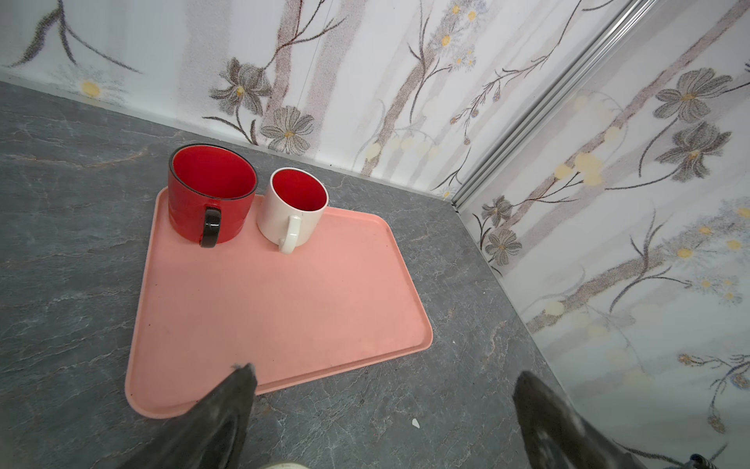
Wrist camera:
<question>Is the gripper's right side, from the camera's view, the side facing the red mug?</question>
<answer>no</answer>
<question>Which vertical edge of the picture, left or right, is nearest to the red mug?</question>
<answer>left</answer>
